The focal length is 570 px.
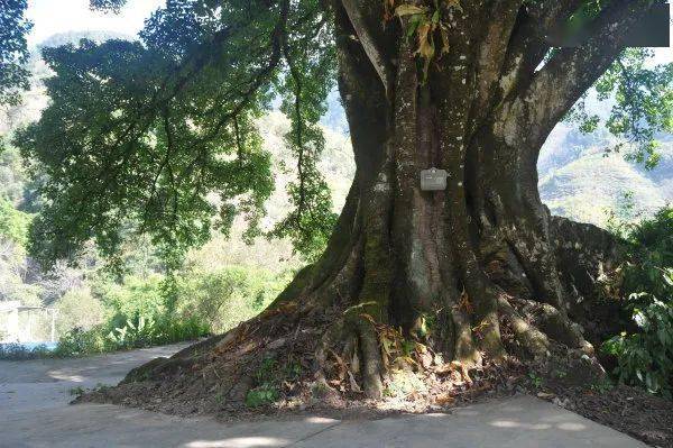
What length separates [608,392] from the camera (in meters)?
4.23

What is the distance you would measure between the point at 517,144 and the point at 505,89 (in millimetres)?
604

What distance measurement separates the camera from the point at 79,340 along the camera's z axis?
12.7 m

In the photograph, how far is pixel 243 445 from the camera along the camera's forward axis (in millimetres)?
3312

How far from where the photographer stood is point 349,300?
17.5ft

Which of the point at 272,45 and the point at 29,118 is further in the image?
the point at 29,118

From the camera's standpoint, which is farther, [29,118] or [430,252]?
[29,118]

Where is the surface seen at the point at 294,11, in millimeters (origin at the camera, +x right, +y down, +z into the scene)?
(-817, -4120, 10992)

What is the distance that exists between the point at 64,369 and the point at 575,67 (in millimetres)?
9521

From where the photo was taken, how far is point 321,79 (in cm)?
1232

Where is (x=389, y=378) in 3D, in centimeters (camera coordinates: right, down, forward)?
(41, 118, 430)

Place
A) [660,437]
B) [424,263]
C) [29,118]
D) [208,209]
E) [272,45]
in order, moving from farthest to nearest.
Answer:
[29,118]
[208,209]
[272,45]
[424,263]
[660,437]

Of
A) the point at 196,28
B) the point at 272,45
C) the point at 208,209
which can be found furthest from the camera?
the point at 208,209

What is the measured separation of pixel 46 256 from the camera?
32.9 feet

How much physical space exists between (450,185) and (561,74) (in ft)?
6.87

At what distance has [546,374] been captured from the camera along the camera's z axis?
172 inches

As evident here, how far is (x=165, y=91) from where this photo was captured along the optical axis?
29.6 ft

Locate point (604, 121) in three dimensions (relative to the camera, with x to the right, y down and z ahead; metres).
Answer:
(6.75, -2.58, 14.27)

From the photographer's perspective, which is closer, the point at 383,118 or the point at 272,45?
the point at 383,118

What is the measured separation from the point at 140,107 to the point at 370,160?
4.66 m

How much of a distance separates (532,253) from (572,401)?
201cm

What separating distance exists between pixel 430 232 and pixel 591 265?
2428 millimetres

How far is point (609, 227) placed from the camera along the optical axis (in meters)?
8.62
